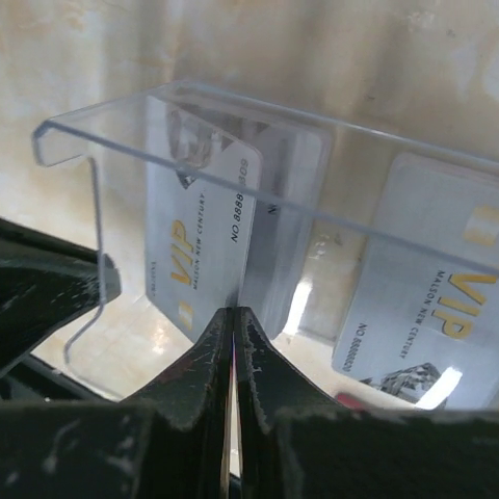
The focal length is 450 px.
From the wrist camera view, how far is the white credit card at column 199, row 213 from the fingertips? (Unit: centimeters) 3.5 centimeters
